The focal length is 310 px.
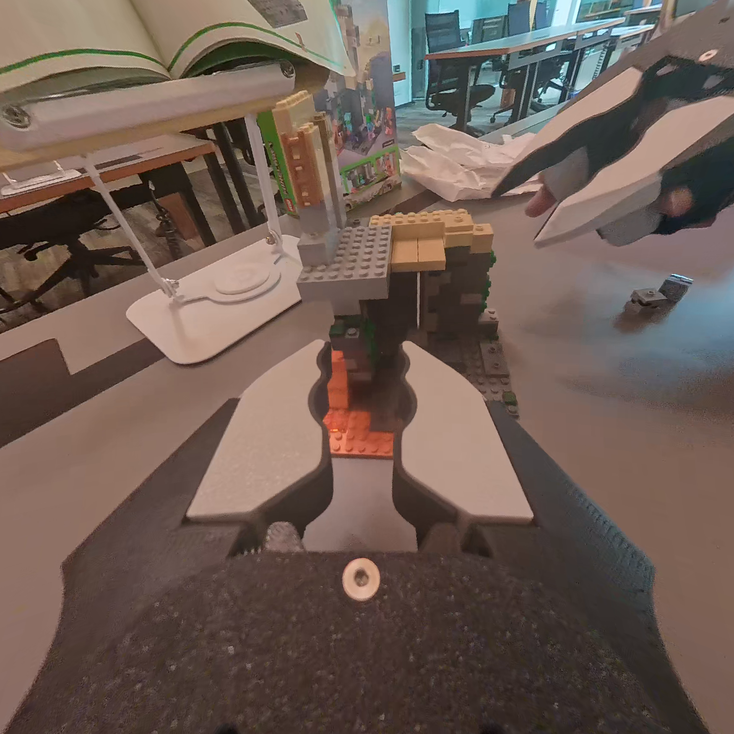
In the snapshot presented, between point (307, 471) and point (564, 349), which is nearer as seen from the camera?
point (307, 471)

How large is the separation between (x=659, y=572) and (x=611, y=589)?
139 millimetres

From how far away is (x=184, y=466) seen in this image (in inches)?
2.80

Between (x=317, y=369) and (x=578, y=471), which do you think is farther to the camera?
(x=578, y=471)

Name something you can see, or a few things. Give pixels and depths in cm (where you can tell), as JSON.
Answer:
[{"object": "white book stand", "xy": [214, 314], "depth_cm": 31.9}, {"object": "grey studded plate", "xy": [349, 262], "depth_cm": 16.8}, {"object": "lego build", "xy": [397, 278]}, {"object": "open instruction book", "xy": [119, 39], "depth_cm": 19.1}]

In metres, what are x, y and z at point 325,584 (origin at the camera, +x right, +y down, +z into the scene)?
(-0.007, 0.034, 0.048)

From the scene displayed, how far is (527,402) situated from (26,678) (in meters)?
0.295

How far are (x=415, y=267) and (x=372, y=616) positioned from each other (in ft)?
0.571

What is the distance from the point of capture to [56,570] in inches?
6.59

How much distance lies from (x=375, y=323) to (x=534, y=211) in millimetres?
161

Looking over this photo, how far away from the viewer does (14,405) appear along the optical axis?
0.855 ft

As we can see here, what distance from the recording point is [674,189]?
0.157 m

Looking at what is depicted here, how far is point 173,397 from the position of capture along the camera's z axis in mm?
248

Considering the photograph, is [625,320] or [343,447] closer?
[343,447]

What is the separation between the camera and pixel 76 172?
1106mm

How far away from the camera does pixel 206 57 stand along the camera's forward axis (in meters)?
0.221

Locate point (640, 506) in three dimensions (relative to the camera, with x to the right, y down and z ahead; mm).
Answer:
(142, 72, 159)

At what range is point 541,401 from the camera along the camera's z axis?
0.209 meters
